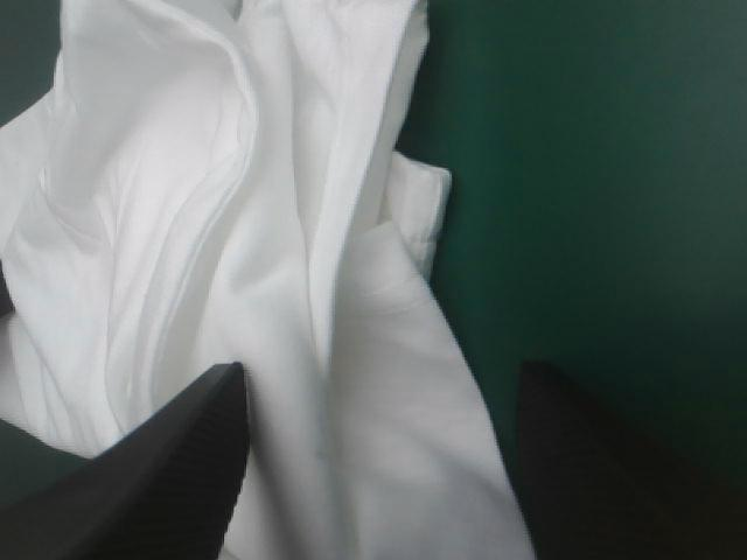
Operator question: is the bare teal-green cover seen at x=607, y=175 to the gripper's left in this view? no
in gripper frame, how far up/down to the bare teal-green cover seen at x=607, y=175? up: 4.6 cm
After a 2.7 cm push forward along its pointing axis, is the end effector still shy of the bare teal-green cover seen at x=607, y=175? no
